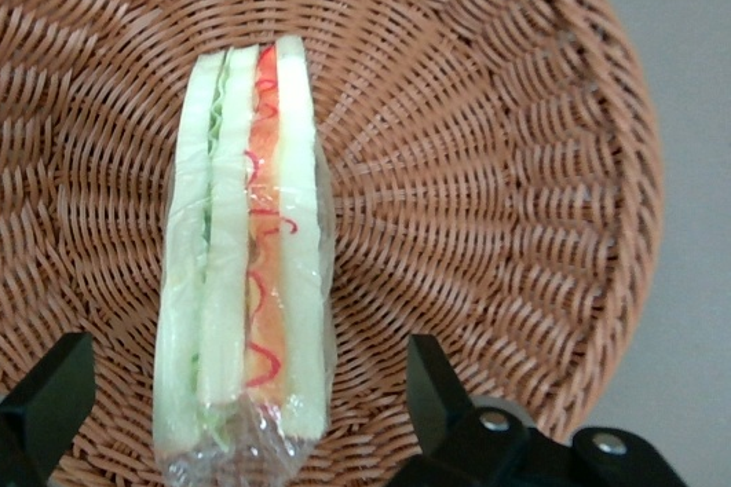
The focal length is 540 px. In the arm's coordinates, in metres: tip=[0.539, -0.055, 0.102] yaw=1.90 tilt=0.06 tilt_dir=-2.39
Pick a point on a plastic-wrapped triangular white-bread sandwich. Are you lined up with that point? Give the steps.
Plastic-wrapped triangular white-bread sandwich: at (247, 262)
Going straight down, the gripper lands at: (254, 341)
Offset right in the picture ≈ 0.000 m
Offset up in the picture ≈ 0.027 m
Picture right, in the arm's axes = (cos(yaw), sin(yaw)) = (cos(1.90), sin(1.90)) = (-0.323, 0.946)
Picture up, in the arm's axes = (-sin(yaw), cos(yaw)) = (-0.946, -0.323)
Move = offset right × picture right + offset up × picture up = 0.000 × (-0.323, 0.946) + 0.027 × (-0.946, -0.323) = (-0.026, -0.009) m
New position = tip + move = (0.539, -0.055) + (-0.026, -0.009) = (0.513, -0.064) m
Length of the move = √((-0.026)² + (-0.009)²) = 0.028 m
Lined up (within 0.02 m)? 0.028 ≥ 0.02, so no
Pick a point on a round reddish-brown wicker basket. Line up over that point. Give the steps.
Round reddish-brown wicker basket: at (511, 191)
Going straight down, the gripper lands at: (254, 341)
Offset right in the picture ≈ 0.111 m
Offset up in the picture ≈ 0.032 m
Picture right, in the arm's axes = (cos(yaw), sin(yaw)) = (cos(1.90), sin(1.90)) = (-0.323, 0.946)
Picture up, in the arm's axes = (-sin(yaw), cos(yaw)) = (-0.946, -0.323)
Move = offset right × picture right + offset up × picture up = 0.111 × (-0.323, 0.946) + 0.032 × (-0.946, -0.323) = (-0.066, 0.095) m
New position = tip + move = (0.539, -0.055) + (-0.066, 0.095) = (0.473, 0.040) m
Length of the move = √((-0.066)² + 0.095²) = 0.116 m
Lined up already (within 0.02 m)? 0.116 ≥ 0.02, so no
